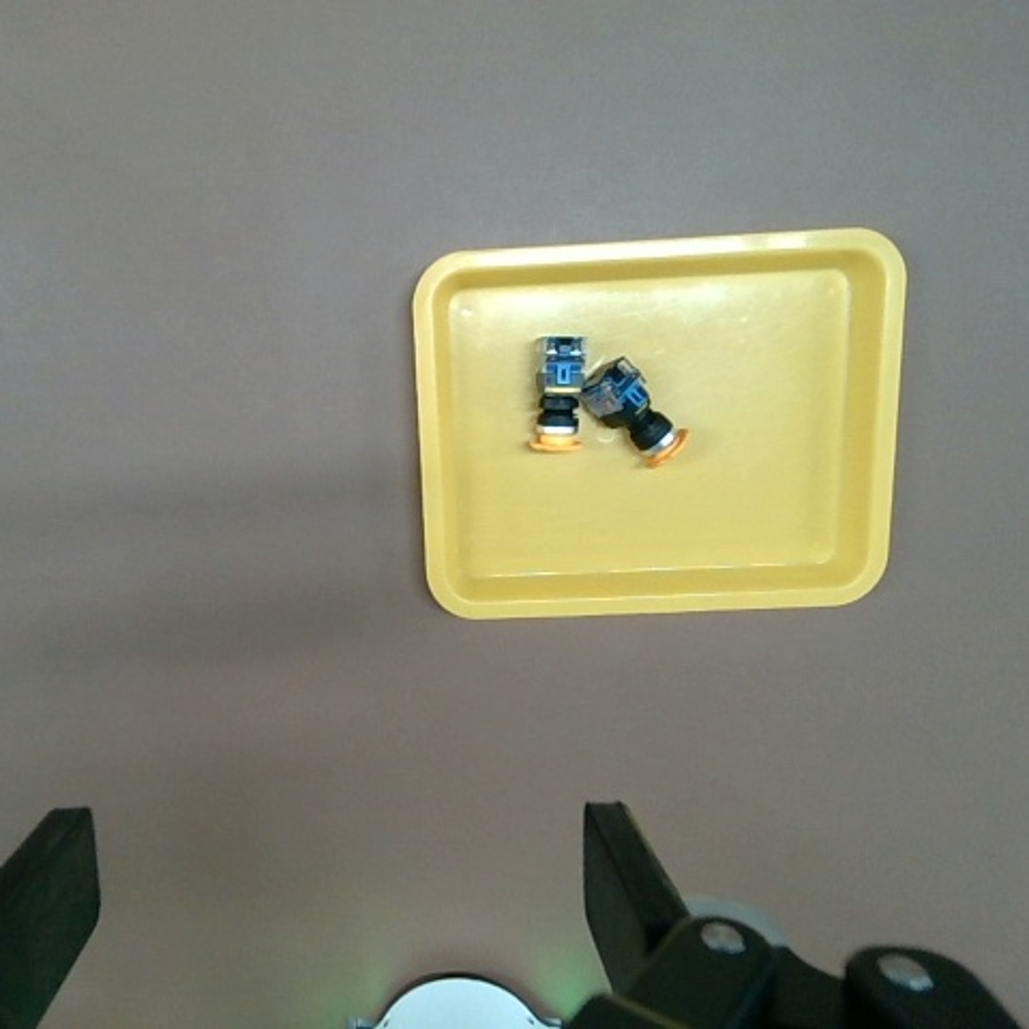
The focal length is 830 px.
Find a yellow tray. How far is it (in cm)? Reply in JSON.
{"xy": [777, 537], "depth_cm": 62.0}
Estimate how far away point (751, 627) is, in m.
0.635
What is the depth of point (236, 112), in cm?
58.1
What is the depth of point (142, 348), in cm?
61.9
